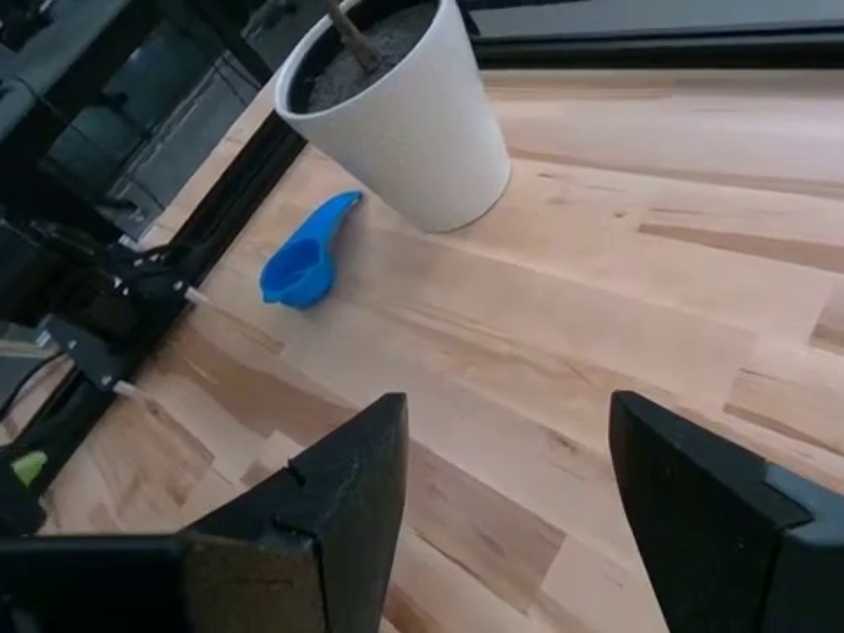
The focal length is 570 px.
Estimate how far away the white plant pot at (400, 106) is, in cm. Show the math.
Actual span ≈ 11.3 cm
Edge pixels: (354, 176), (467, 34)
Span in pixels = √((467 - 354)² + (176 - 34)²) = 181 px
Depth = focal length × actual span / span in pixels = 570 × 11.3 / 181 = 35.6 cm
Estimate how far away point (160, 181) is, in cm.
329.6
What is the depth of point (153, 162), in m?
3.449
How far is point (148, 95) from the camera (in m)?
3.427
